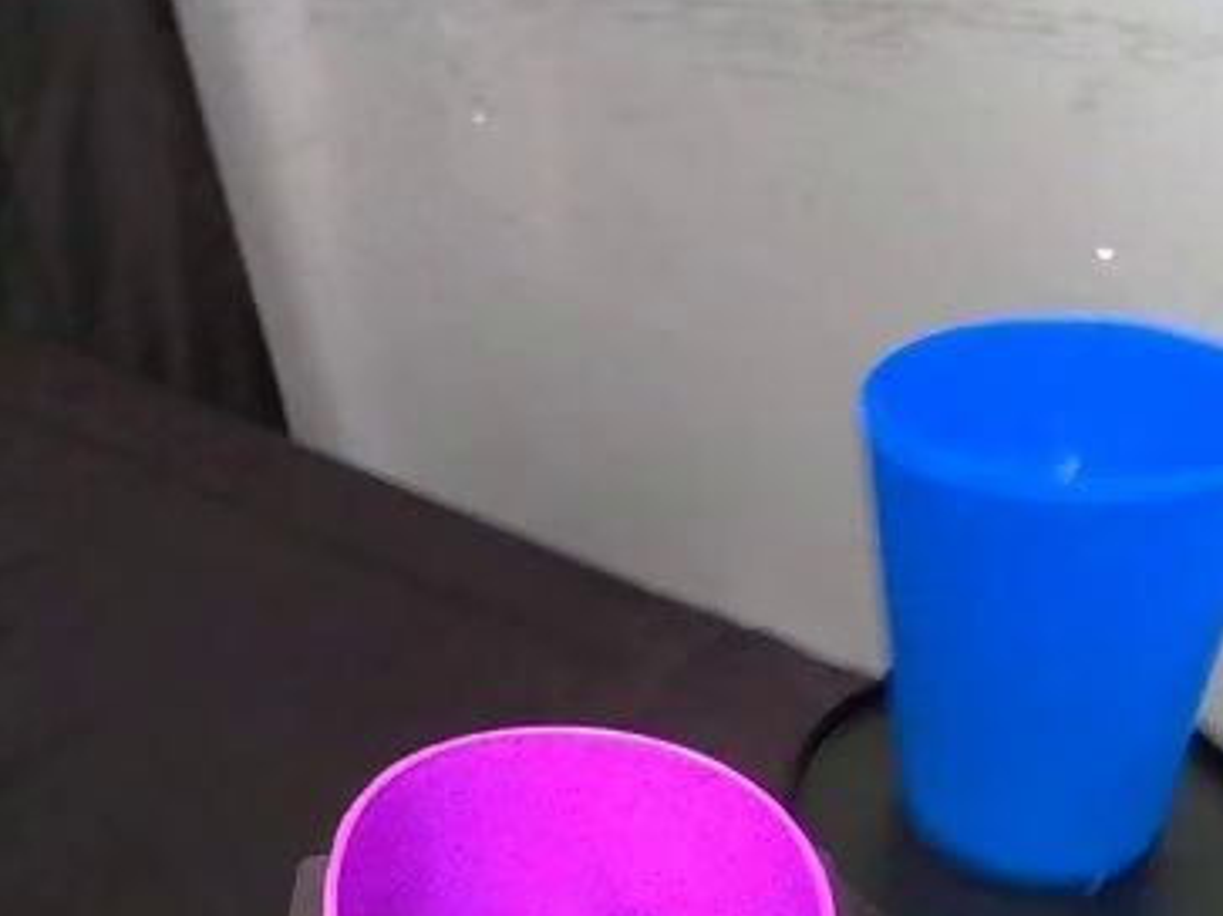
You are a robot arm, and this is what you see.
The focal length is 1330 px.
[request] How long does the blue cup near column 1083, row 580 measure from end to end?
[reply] 9.6 centimeters
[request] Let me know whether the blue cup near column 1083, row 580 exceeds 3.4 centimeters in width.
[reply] yes
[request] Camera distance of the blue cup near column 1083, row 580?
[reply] 18.6 centimeters
